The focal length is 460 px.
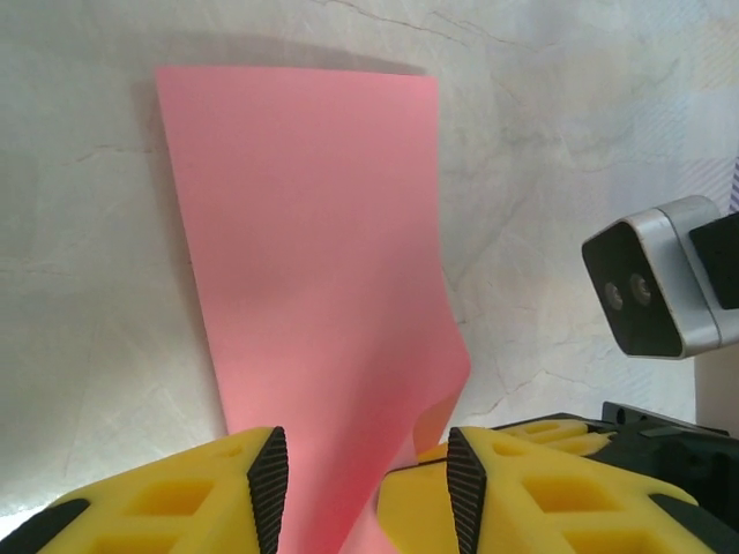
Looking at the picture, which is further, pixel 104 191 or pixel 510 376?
pixel 510 376

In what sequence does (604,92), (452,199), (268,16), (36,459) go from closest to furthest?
(36,459) < (268,16) < (452,199) < (604,92)

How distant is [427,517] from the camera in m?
0.12

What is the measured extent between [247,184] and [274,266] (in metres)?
0.02

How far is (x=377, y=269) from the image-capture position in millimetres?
156

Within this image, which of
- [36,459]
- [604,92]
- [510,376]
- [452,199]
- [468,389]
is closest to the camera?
[36,459]

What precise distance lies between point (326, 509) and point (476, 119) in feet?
0.51

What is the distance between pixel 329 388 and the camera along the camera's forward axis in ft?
0.48

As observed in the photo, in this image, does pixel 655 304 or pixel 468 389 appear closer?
pixel 655 304

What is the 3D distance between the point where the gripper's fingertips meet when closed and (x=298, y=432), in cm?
5.4

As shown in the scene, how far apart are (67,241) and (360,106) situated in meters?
0.09

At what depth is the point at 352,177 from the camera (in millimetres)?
144

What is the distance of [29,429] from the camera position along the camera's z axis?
95 mm

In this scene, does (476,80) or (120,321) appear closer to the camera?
(120,321)

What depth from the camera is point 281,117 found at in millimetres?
125

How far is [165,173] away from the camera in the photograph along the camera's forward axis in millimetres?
107

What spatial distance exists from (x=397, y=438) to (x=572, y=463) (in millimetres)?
105

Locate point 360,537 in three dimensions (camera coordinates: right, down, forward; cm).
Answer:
(-0.1, 8.7, 15.1)

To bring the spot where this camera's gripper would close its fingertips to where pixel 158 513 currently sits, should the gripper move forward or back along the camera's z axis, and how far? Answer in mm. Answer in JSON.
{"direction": "back", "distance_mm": 24}

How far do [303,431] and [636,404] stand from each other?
334 millimetres

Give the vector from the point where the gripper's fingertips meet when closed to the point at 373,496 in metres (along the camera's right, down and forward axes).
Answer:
(0.003, 0.040, 0.062)

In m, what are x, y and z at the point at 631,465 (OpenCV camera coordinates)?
(0.060, 0.042, 0.101)

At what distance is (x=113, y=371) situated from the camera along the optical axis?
4.11 inches

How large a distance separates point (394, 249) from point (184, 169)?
0.250ft

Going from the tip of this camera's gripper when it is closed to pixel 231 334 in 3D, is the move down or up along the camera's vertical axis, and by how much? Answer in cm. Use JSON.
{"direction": "up", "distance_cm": 2.0}

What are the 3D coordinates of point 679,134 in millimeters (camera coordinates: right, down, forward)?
(253, -115, 358)

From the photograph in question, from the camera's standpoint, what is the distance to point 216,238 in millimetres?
117
